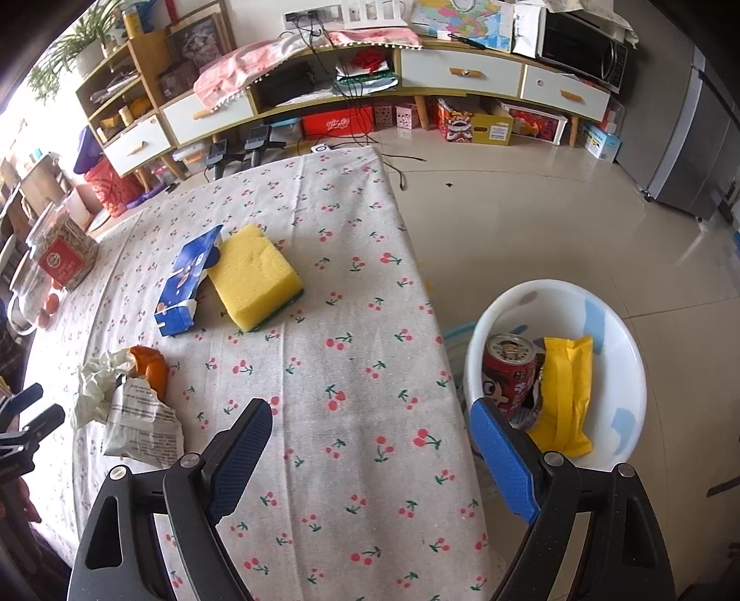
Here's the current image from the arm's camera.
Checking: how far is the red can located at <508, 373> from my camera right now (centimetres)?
22 cm
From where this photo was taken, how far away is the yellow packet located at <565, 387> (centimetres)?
21 cm
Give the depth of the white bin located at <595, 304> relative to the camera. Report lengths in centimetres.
21 cm
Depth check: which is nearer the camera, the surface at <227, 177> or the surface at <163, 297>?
the surface at <163, 297>
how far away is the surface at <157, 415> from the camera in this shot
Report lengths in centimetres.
17 cm
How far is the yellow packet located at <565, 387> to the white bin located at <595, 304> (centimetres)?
9 cm
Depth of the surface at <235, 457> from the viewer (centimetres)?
8 cm
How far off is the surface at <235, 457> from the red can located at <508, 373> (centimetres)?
21 cm
